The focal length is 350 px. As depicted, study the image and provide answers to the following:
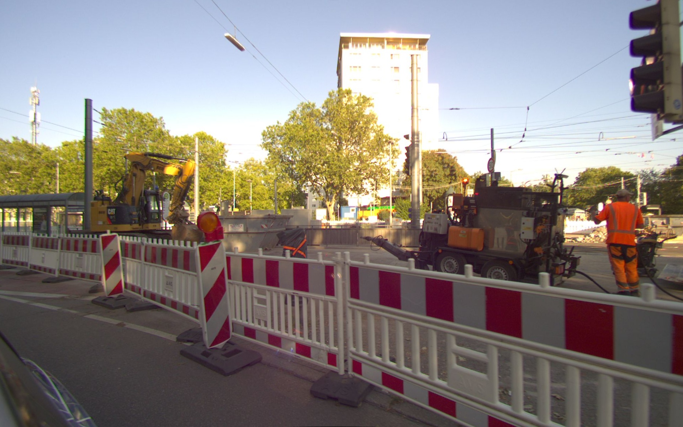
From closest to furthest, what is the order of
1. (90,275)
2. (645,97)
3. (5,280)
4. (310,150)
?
(645,97) < (90,275) < (5,280) < (310,150)

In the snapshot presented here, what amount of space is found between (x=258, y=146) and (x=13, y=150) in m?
50.9

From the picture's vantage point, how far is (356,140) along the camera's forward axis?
49.7m

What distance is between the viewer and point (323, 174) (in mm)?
42895

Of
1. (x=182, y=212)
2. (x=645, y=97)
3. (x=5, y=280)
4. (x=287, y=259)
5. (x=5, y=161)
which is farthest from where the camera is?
(x=5, y=161)

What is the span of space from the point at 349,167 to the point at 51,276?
36.3 meters

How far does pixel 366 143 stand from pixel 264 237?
132 ft

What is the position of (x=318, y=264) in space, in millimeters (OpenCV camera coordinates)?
(-540, 1527, 10629)

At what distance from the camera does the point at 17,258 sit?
396 inches

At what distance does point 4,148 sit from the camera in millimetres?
63112

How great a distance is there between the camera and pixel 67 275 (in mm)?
8086

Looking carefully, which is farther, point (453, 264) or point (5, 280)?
point (5, 280)

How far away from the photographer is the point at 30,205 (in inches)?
837

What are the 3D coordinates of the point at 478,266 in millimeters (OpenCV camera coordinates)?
(2810, 1034, 7007)

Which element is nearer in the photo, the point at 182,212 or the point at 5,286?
the point at 5,286

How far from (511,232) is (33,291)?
9.61 m

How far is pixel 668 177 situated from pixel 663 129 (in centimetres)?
7781

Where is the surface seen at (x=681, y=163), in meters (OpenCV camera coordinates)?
(61.56, -8.52, 63.30)

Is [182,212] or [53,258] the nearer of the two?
[53,258]

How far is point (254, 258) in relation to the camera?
1264cm

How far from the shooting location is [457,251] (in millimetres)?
7004

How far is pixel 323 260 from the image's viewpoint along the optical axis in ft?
37.8

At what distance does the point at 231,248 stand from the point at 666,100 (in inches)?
555
